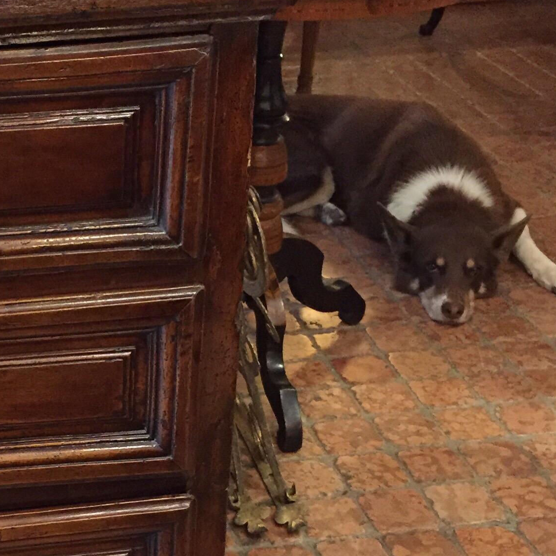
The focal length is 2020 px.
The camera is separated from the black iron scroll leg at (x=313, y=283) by 3.45 m.
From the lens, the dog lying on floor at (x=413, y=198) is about 3.84 m away.
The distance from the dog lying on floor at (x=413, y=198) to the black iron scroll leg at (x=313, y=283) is 0.50 m.
